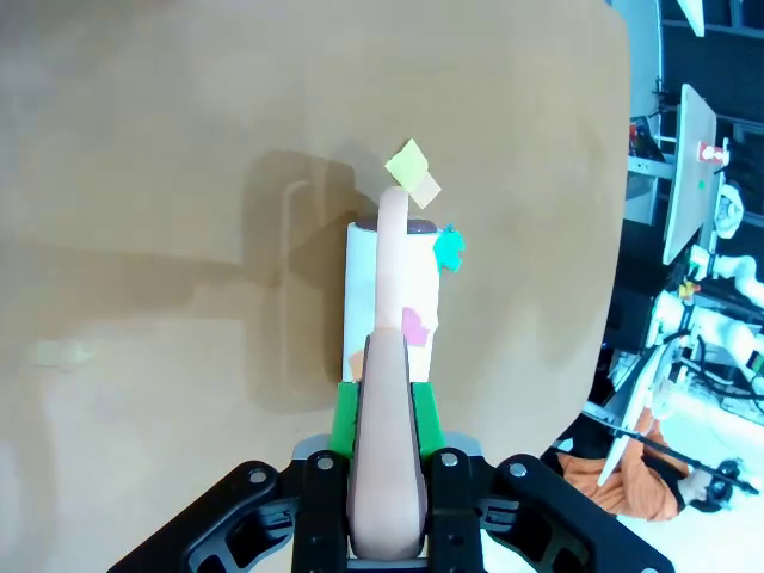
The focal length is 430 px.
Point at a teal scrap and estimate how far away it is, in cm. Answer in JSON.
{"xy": [449, 245], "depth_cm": 27.3}
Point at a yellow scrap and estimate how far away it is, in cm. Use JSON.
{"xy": [413, 173], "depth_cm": 23.9}
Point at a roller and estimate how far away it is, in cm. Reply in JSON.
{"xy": [393, 287], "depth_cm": 17.6}
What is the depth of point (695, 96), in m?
1.112
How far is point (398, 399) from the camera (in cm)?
13.3
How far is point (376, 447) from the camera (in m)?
0.112
